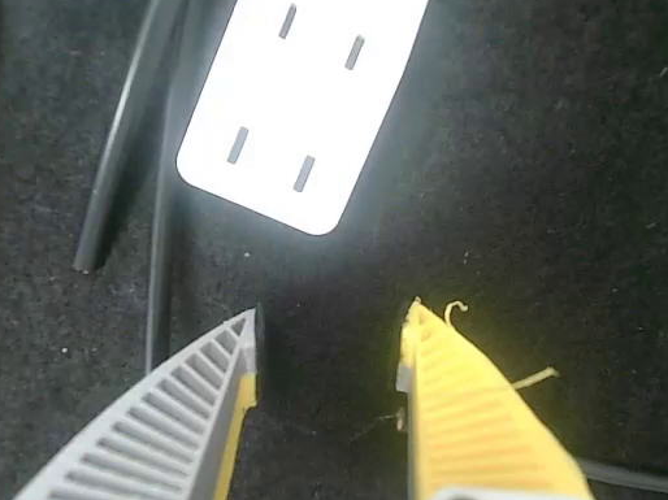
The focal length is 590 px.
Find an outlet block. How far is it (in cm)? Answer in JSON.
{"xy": [306, 91], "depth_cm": 9.7}
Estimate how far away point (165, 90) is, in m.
0.110
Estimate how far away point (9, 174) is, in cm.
12.0
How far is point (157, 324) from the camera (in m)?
0.126
